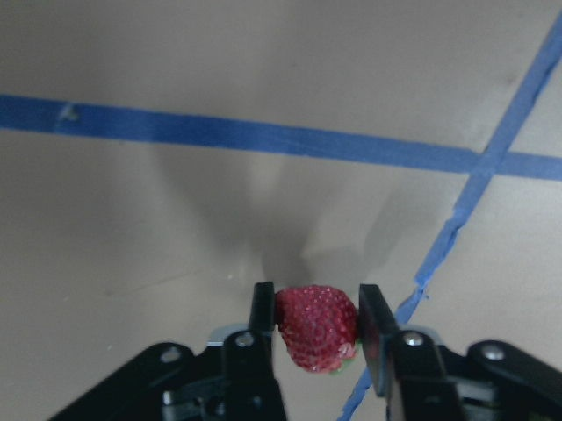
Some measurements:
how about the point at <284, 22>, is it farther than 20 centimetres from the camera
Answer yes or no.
no
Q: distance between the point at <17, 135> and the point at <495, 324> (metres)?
0.228
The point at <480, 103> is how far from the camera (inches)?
5.3
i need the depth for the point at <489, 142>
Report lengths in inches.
5.7
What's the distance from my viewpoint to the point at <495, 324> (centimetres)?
21.8
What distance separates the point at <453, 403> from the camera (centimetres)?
7.9
